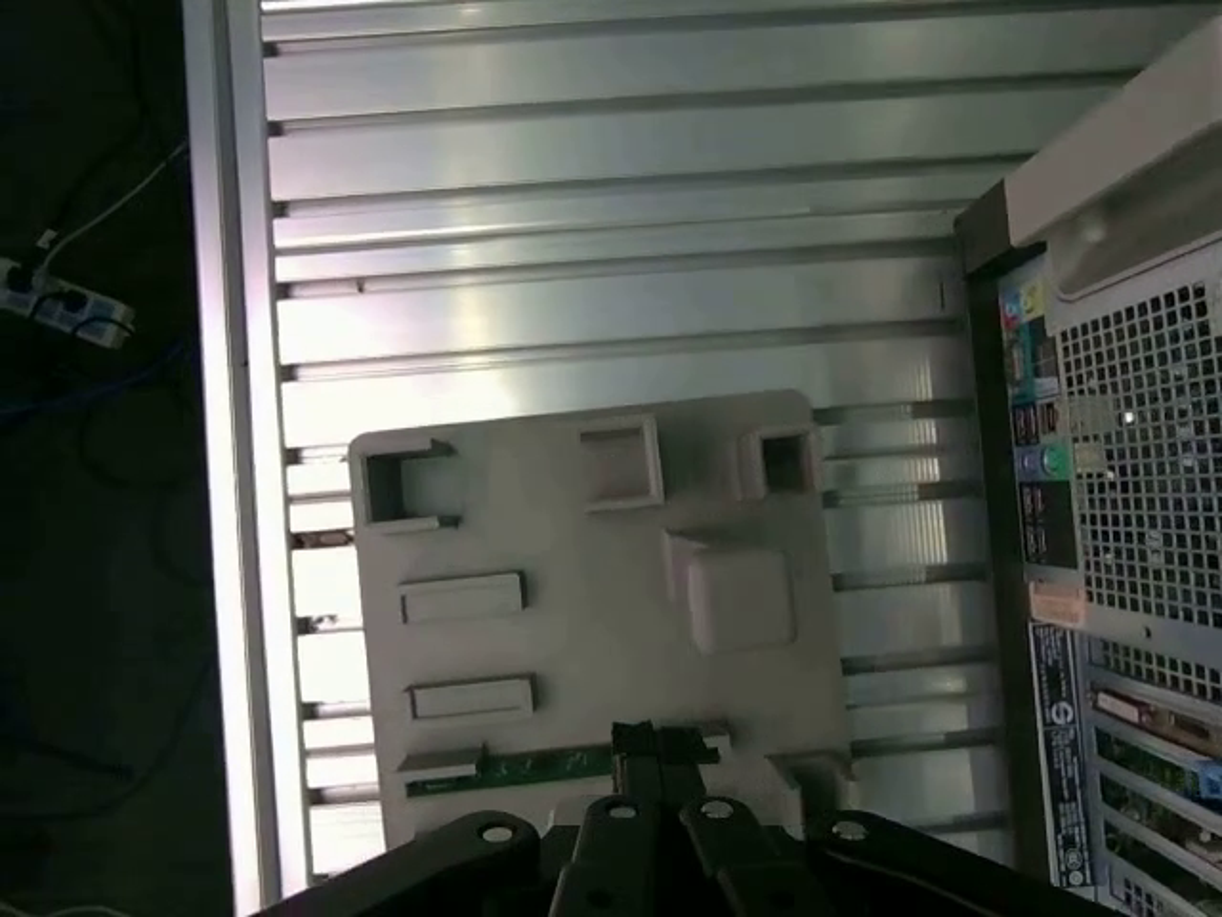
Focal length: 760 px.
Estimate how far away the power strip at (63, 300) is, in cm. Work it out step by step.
Real size ≈ 7.3 cm
Endpoints: (54, 327), (70, 283)
Apparent size = √((70 - 54)² + (327 - 283)²) = 47 px
Depth = focal length × real size / apparent size = 760 × 7.3 / 47 = 118.0 cm
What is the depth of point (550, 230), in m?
0.365
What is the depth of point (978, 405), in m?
0.345
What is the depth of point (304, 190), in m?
0.361
